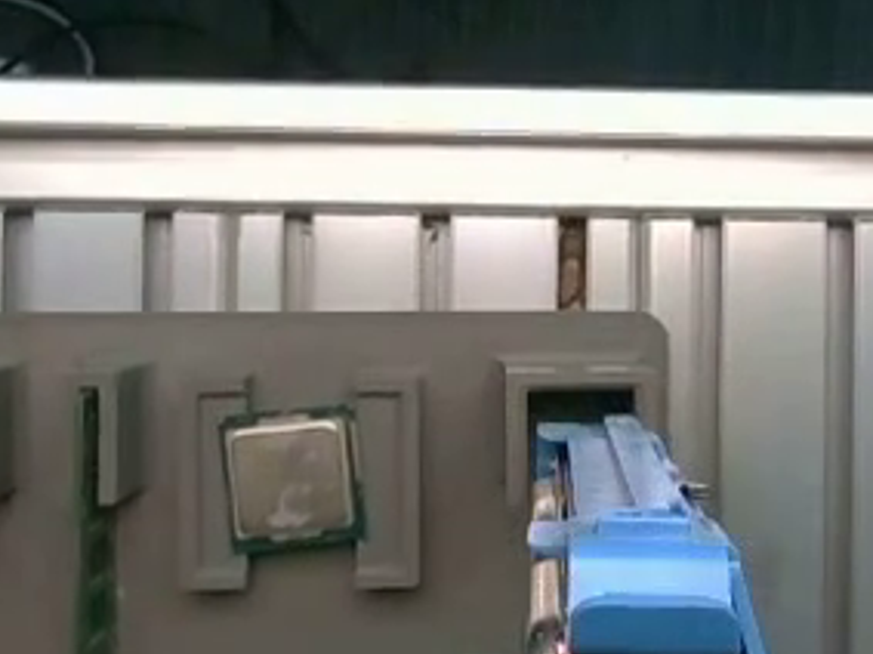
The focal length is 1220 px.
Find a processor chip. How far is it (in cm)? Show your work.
Pixel: (288, 461)
Edges: (286, 414), (299, 546)
Apparent size = sqrt((299 - 286)^2 + (546 - 414)^2) = 133 px
True size: about 3.6 cm
Distance = focal length * true size / apparent size = 1220 * 3.6 / 133 = 33.0 cm
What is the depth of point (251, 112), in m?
0.354
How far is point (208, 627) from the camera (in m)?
0.343
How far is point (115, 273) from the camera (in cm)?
35.3
